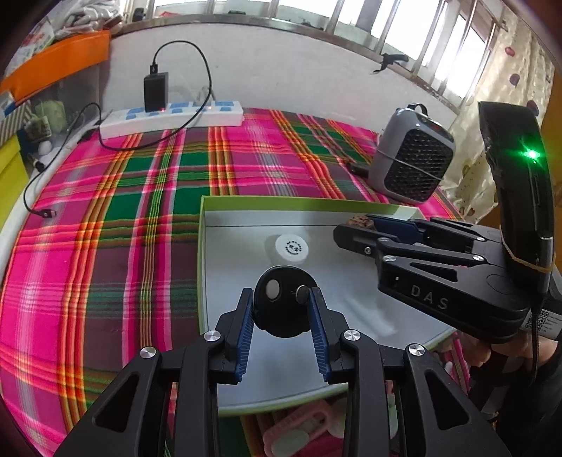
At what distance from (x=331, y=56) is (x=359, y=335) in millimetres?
544

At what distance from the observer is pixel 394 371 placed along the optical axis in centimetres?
6.0

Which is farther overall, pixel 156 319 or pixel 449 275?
pixel 156 319

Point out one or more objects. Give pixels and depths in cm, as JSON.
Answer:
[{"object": "black disc", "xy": [281, 299], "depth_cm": 11.0}, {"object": "green-rimmed tray", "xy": [201, 225], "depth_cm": 14.3}, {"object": "power strip", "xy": [169, 118], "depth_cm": 26.8}, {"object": "white cap", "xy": [292, 248], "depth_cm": 16.2}, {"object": "plaid cloth", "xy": [105, 211], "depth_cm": 16.2}, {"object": "grey heater", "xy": [411, 158], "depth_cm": 22.6}]

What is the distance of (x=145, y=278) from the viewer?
0.138 metres

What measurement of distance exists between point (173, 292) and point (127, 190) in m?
0.134

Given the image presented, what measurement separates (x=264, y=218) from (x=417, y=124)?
0.215 metres

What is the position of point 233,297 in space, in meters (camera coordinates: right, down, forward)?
(-0.033, 0.042, 0.147)

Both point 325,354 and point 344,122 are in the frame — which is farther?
point 344,122

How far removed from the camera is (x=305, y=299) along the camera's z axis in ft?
0.371

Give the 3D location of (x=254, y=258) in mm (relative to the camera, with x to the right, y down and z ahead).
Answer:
(-21, 16, 171)

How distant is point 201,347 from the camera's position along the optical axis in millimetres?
68

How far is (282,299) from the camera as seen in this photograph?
0.110m

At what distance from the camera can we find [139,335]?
0.368ft

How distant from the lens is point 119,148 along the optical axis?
9.12 inches

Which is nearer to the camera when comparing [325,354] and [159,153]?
[325,354]

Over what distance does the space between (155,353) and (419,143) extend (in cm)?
31.1

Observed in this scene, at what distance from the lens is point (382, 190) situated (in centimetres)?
27.0
